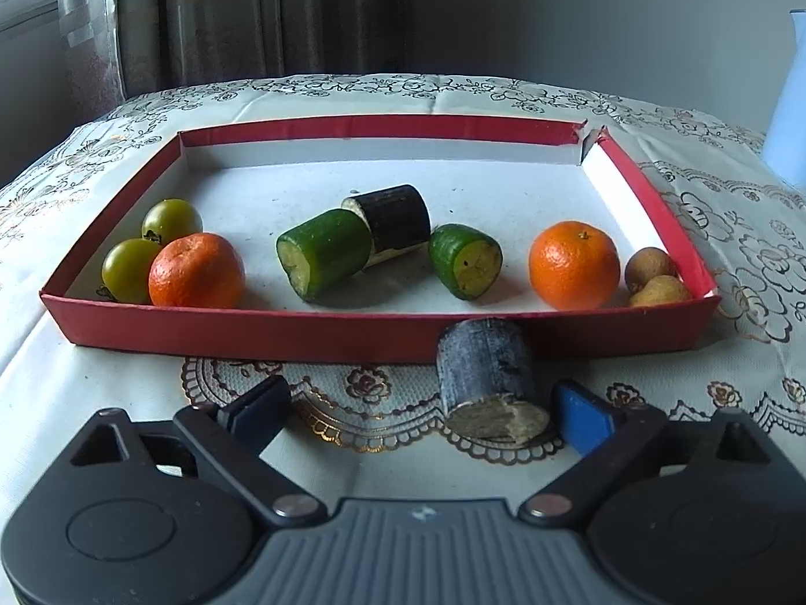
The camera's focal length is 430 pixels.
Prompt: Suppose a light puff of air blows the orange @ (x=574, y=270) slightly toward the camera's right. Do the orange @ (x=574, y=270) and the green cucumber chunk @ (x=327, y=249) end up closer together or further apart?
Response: Further apart.

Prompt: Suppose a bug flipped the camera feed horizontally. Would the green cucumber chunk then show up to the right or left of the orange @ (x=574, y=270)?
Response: Right.

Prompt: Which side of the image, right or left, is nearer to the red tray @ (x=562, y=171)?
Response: Right.

